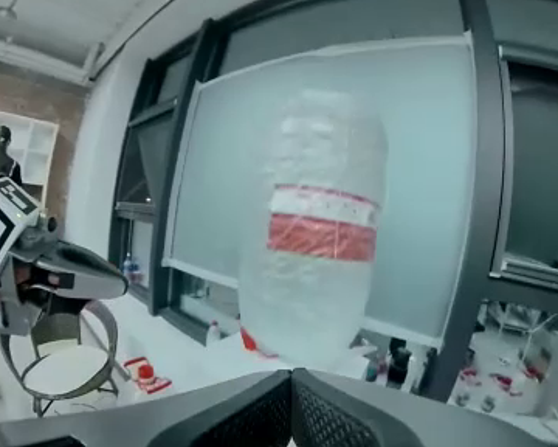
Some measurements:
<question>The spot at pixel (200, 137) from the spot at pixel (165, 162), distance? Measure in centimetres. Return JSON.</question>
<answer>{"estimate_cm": 29.6}</answer>
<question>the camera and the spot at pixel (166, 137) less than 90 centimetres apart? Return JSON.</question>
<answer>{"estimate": false}</answer>
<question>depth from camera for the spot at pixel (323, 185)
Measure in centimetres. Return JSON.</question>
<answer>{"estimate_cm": 34.2}</answer>
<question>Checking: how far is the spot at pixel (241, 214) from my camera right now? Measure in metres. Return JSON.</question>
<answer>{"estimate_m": 1.257}</answer>
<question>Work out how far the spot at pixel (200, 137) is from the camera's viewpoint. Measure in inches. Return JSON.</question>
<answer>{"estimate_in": 59.6}</answer>
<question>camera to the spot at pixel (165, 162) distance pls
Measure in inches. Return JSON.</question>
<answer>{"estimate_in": 60.4}</answer>
